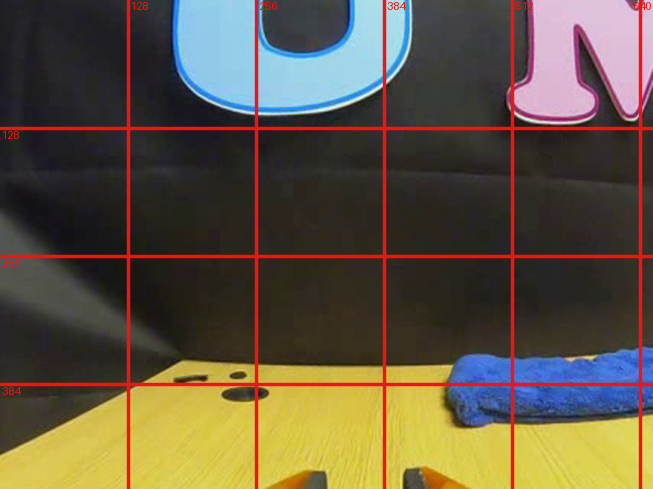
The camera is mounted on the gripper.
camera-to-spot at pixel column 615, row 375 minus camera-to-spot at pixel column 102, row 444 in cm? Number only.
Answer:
8.5
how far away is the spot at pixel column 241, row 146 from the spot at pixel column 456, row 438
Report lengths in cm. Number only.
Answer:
42.1
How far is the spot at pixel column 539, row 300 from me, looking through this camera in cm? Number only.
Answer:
56.2
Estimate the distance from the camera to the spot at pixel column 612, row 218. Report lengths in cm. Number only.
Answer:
53.6
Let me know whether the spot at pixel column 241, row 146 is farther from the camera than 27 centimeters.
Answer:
yes
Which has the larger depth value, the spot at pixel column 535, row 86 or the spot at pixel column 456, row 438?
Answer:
spot at pixel column 535, row 86
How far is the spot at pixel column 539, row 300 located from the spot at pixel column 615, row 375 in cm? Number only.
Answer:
15.2
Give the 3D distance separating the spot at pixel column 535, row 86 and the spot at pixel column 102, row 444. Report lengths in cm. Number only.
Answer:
62.1
